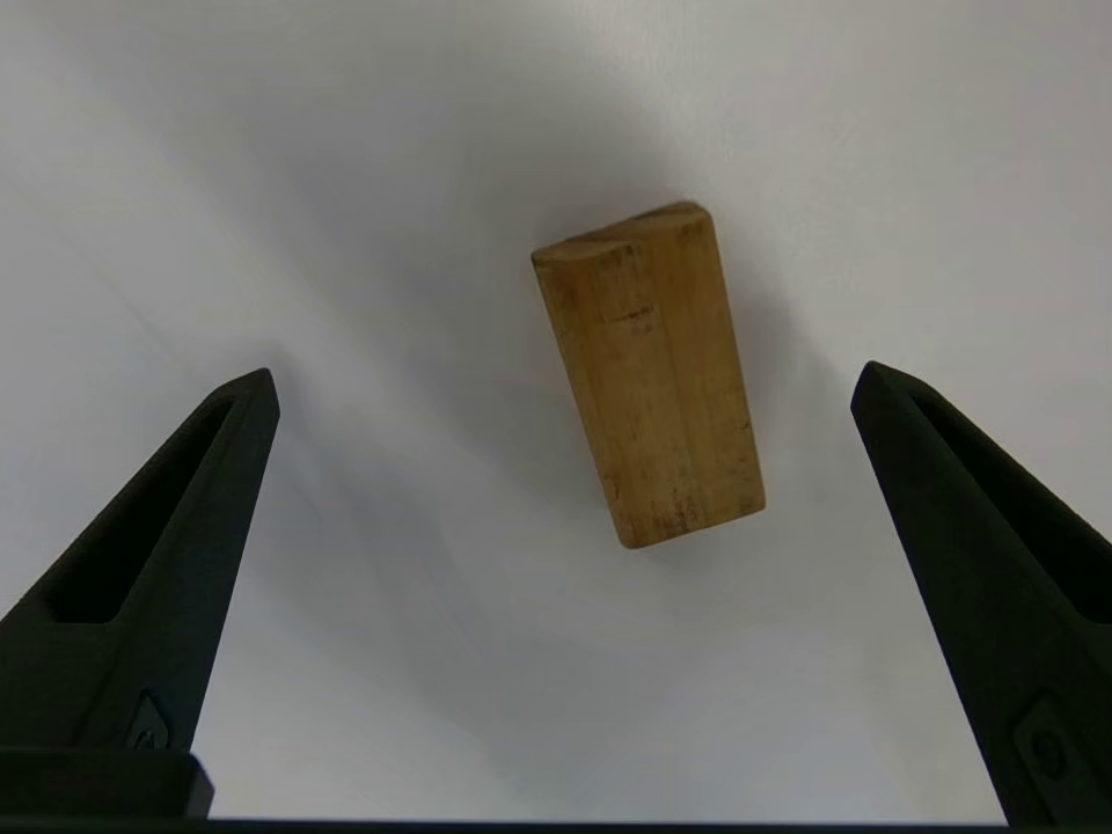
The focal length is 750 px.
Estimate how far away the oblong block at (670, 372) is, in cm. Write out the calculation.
True span ≈ 2.7 cm
Endpoints: (575, 402), (737, 351)
Apparent span = √((737 − 575)² + (402 − 351)²) = 170 px
Depth = focal length × true span / apparent span = 750 × 2.7 / 170 = 11.9 cm
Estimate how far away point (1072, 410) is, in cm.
15.6
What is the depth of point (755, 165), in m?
0.130
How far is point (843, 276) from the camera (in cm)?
14.0
